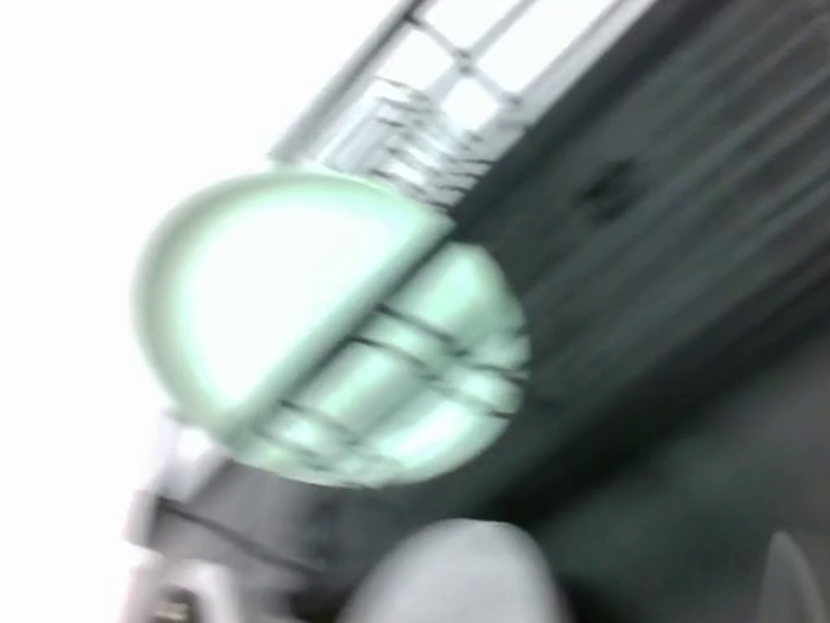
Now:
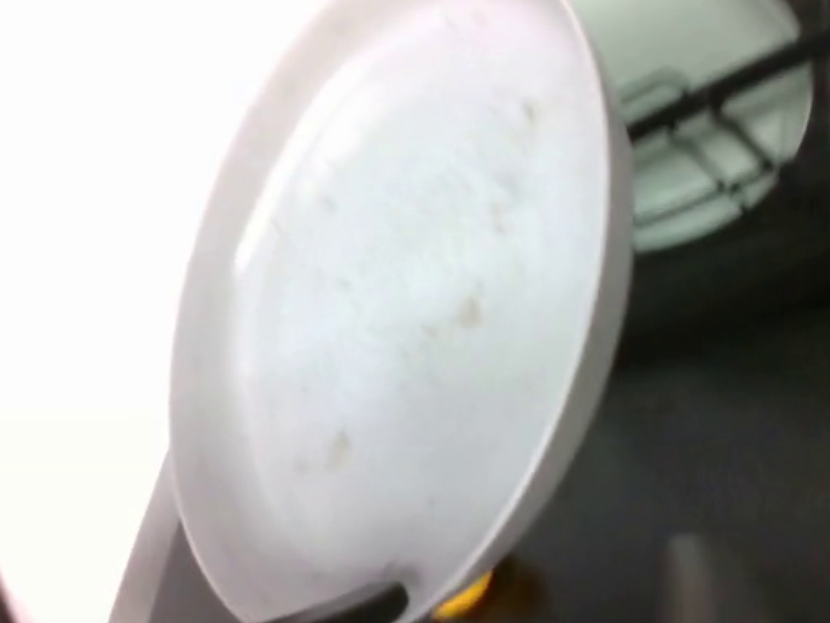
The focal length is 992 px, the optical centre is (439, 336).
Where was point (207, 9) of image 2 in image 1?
[69, 369]
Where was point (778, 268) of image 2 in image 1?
[551, 481]
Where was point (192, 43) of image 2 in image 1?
[60, 403]
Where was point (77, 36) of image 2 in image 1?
out of view
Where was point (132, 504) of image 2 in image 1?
out of view
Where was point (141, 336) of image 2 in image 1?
out of view
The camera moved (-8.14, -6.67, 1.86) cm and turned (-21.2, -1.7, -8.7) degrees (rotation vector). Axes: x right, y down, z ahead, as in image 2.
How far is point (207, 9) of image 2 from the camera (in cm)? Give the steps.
Match in image 1: (69, 369)
Lens distortion: small
With the camera's turn undone = (69, 369) rotated by (21.2, 1.7, 8.7) degrees = (106, -68)
Parallax in x = 106 - 207 = -101 px
Pixels from centre = 106 - 439 = -333 px
Depth = (focal length * move right - pixels from centre * move ahead) / parallax = (992 * (-8.14) - (-333) * 1.86) / (-101) = (-8074.88 - (-619.38)) / (-101) = -7455.5 / (-101) = 73.8 cm
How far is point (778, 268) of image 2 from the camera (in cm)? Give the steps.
Match in image 1: (551, 481)
Lens distortion: small
With the camera's turn undone = (551, 481) rotated by (21.2, 1.7, 8.7) degrees = (587, 128)
Parallax in x = 587 - 778 = -191 px
Pixels from centre = 587 - 439 = 148 px
Depth = (focal length * move right - pixels from centre * move ahead) / parallax = (992 * (-8.14) - 148 * 1.86) / (-191) = (-8074.88 - 275.28) / (-191) = -8350.16 / (-191) = 43.7 cm
